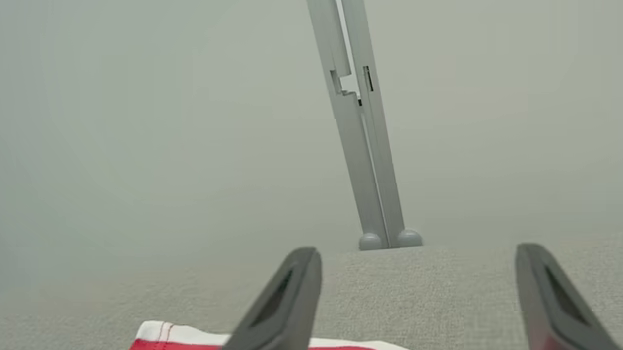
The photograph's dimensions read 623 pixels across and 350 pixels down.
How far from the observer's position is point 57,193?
1.008 m

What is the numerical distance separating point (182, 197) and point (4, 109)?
35.5 centimetres

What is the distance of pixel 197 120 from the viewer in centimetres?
84.1

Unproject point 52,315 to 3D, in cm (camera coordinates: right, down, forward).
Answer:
(-24.8, 13.8, 51.5)

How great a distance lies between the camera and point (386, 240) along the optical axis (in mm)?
799

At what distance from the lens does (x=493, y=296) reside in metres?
0.343

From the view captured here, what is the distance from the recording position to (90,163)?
95.1 cm

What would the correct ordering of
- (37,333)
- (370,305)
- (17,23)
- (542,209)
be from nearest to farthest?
(370,305) < (37,333) < (542,209) < (17,23)

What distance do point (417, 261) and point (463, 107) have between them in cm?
32.1

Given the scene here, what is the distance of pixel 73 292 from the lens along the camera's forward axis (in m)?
0.564

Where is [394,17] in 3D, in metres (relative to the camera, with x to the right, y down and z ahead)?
(0.113, -0.209, 0.672)

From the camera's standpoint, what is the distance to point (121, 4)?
81.3 centimetres

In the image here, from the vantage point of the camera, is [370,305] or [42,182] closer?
[370,305]

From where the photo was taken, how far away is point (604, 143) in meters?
0.621

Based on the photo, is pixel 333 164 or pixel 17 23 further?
pixel 17 23

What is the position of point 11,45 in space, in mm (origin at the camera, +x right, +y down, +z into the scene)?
(-484, -209, 915)

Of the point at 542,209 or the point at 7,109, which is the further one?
the point at 7,109

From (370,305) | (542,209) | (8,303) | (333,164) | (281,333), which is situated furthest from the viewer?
(333,164)

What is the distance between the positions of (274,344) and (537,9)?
0.638m

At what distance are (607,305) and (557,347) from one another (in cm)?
28.0

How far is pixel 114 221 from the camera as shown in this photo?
3.229 feet

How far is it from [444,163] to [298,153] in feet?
0.752

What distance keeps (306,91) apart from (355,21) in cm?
12.6
